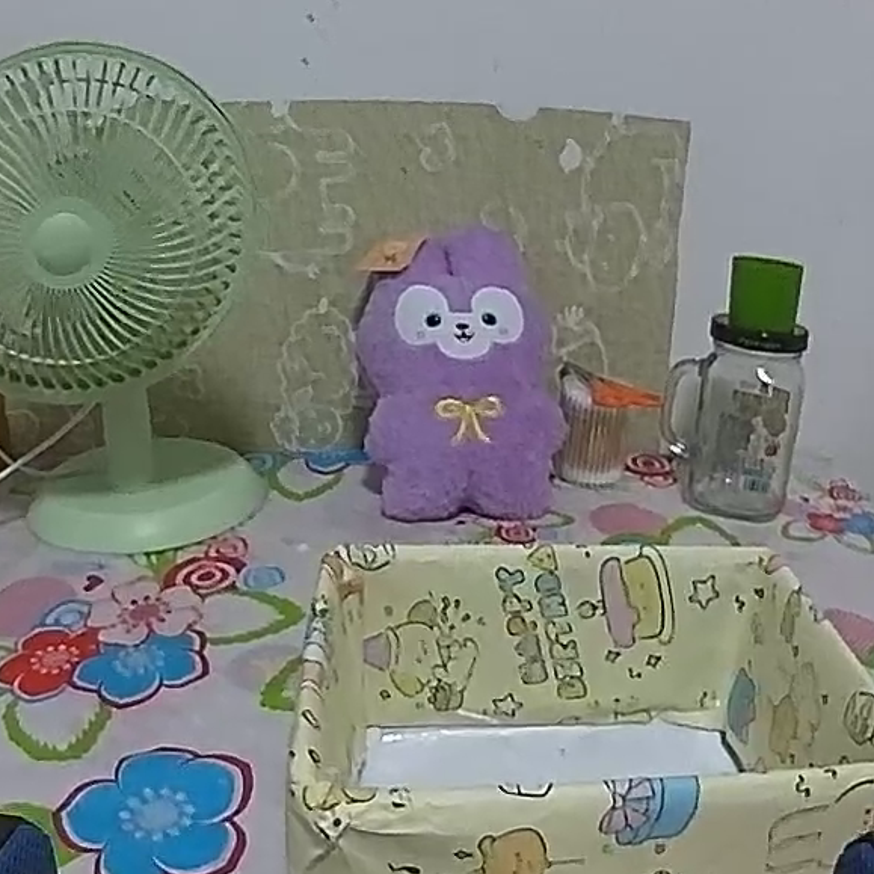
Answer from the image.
**If the green desk fan tows the green lid behind it, which way is the pair heading in the image, right or left? Format: JSON**
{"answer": "left"}

**In a photo editor, should I drag the purple plush toy right or left to bring it horizontally closer to the green desk fan? Format: JSON**
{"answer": "left"}

**To keep a tool well away from the green lid, on which side of the purple plush toy should it wait, left or right in the image? Format: JSON**
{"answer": "left"}

